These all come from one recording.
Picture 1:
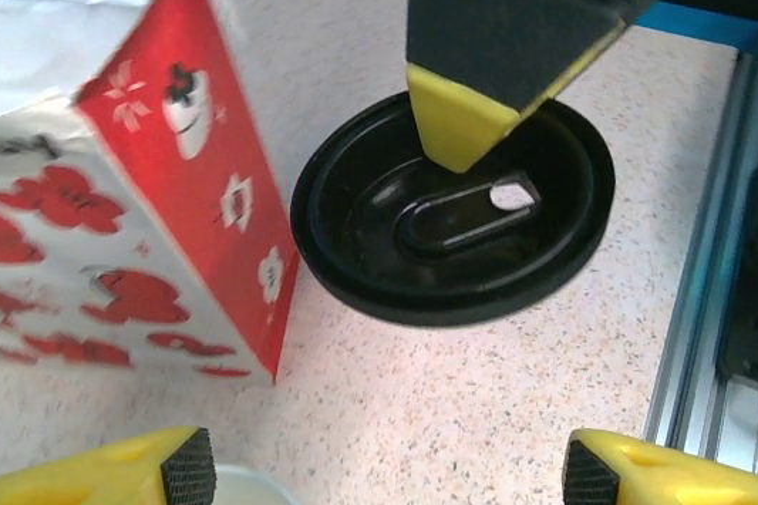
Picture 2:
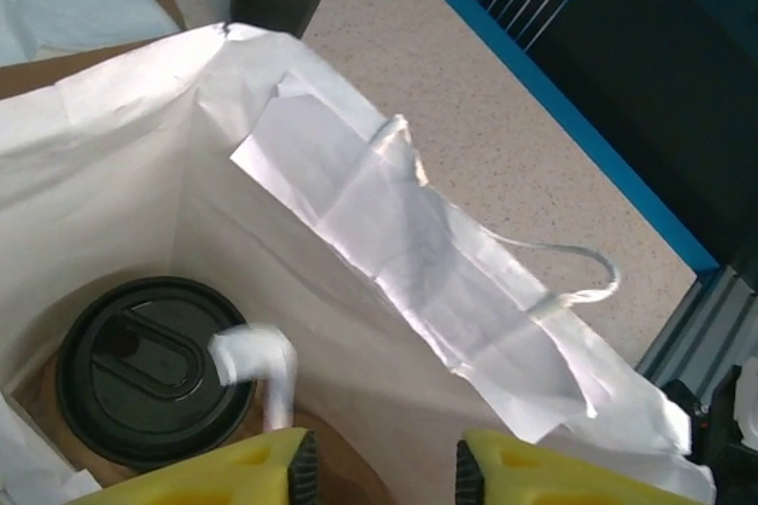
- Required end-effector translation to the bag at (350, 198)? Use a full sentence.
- Relative to the gripper's fingertips, the bag at (350, 198) is positioned 0.013 meters left, 0.001 meters up and 0.117 meters forward.
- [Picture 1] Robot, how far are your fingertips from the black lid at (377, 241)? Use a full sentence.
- The separation between the fingertips and the black lid at (377, 241) measures 0.091 meters.
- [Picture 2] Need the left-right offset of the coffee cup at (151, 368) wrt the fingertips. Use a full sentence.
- I need to move sideways to line up with the coffee cup at (151, 368), and the move is 0.106 meters left.
